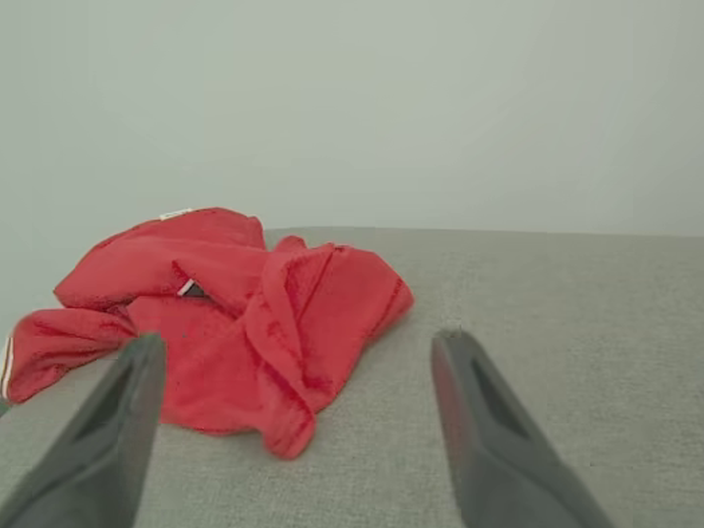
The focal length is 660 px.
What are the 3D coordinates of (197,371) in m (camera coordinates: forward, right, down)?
(0.332, -0.081, 0.056)

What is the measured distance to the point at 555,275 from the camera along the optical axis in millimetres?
442

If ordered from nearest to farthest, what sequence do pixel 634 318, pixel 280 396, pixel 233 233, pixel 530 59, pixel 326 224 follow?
1. pixel 280 396
2. pixel 634 318
3. pixel 233 233
4. pixel 530 59
5. pixel 326 224

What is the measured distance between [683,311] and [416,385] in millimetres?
167

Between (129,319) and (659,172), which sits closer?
(129,319)

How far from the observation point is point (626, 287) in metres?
0.422

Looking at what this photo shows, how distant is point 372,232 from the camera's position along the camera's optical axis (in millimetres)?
563

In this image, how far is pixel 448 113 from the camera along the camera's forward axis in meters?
0.684

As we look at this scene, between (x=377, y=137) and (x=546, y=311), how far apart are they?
35.9cm

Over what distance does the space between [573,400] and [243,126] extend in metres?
0.514

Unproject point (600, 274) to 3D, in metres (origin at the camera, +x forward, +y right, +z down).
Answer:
(0.443, 0.161, 0.007)

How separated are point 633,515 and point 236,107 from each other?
1.918 ft

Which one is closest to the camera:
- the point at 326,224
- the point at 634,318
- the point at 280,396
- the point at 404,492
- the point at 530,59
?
the point at 404,492

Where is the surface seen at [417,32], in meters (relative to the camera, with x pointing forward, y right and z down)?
(0.663, 0.061, -0.222)

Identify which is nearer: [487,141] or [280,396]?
[280,396]

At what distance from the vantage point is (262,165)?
739mm

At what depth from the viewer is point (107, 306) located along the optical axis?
404 mm

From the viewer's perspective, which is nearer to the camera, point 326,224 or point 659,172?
point 659,172

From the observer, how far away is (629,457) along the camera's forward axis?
0.286m

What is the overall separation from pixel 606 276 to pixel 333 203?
0.363m

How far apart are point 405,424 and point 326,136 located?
1.503 ft

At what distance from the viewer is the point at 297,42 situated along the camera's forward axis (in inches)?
27.01

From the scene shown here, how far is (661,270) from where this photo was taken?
17.47 inches
